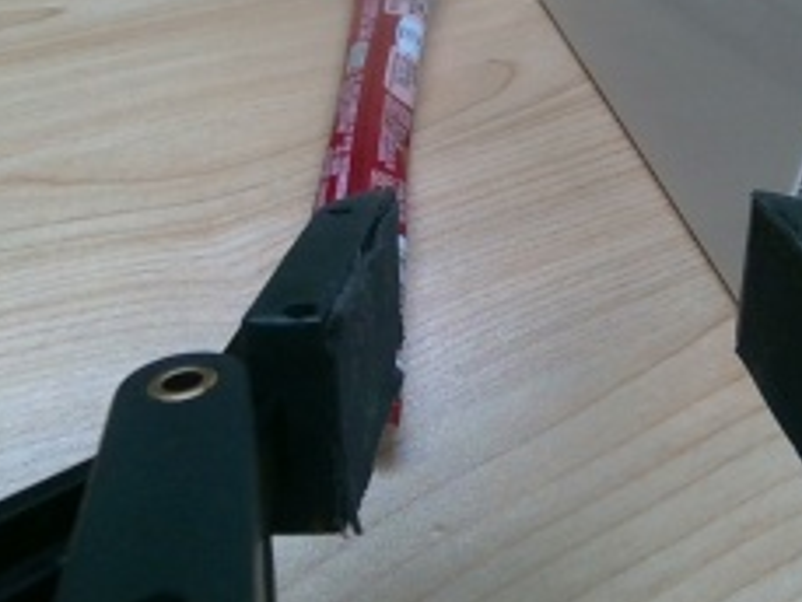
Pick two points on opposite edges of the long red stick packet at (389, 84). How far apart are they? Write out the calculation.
True span ≈ 2.0 cm
Endpoints: (342, 77), (415, 88)
Apparent span = √((415 - 342)² + (88 - 77)²) = 74 px
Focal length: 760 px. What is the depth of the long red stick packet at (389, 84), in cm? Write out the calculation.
Depth = focal length · true span / apparent span = 760 · 2.0 / 74 = 20.5 cm
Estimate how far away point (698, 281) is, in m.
0.189
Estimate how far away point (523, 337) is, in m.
0.174
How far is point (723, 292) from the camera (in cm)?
18.9
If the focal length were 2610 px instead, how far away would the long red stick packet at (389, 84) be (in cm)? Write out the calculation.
Depth = focal length · true span / apparent span = 2610 · 2.0 / 74 = 70.5 cm
